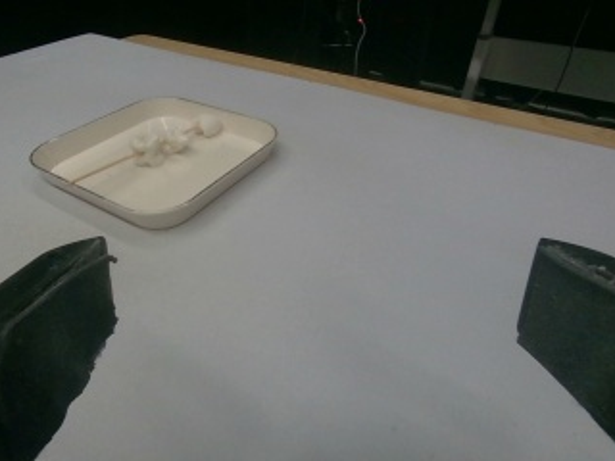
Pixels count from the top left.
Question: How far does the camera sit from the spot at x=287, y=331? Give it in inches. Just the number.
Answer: 8.2

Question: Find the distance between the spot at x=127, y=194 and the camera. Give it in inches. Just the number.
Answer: 11.3

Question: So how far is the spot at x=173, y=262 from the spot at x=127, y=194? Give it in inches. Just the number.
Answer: 3.2

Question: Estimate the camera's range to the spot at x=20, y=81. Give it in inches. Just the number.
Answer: 18.1

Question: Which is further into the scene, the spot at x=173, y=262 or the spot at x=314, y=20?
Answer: spot at x=314, y=20

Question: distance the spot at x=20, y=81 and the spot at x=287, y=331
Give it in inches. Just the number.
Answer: 18.5

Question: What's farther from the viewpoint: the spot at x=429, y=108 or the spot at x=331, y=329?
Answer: spot at x=429, y=108

